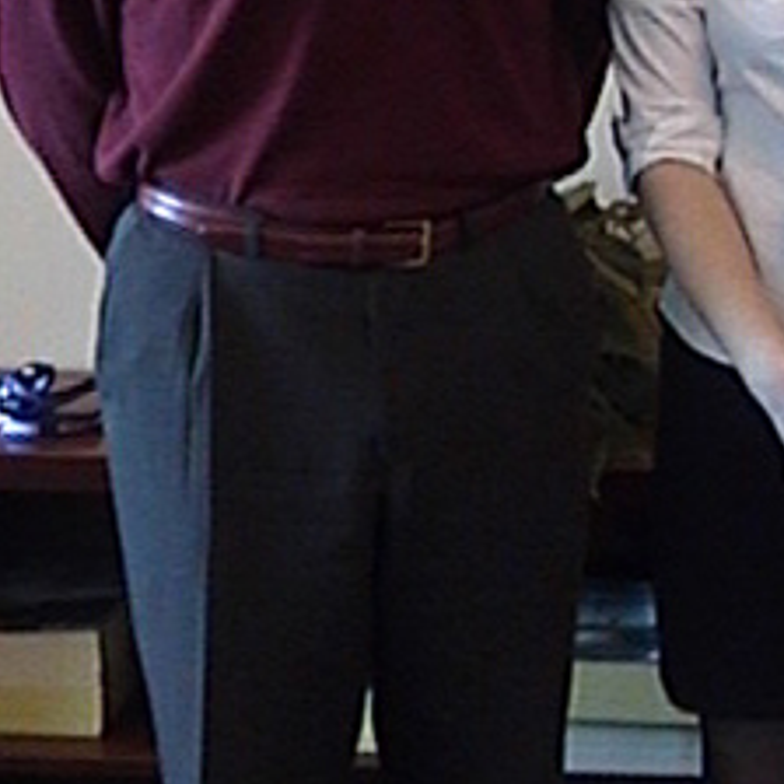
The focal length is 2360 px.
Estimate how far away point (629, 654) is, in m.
2.21
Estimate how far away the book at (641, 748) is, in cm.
220.7
